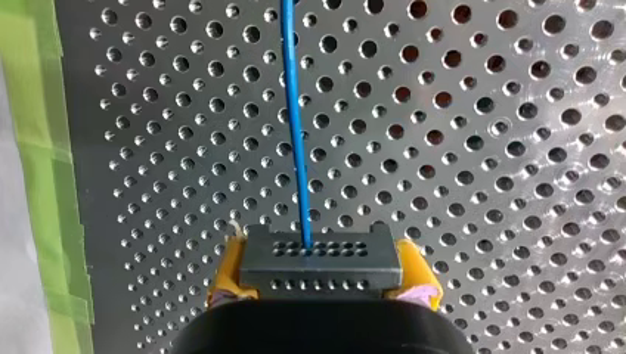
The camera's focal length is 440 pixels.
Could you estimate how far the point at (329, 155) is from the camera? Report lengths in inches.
The camera is 9.8 in from the point at (329, 155).

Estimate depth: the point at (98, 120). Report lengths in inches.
Roughly 10.7 in from the viewpoint.

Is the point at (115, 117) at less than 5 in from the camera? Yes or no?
No.

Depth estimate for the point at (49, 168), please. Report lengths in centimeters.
About 29.6 cm from the camera.

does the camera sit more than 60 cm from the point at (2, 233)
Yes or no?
No.

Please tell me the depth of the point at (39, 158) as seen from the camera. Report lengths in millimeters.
About 294 mm.

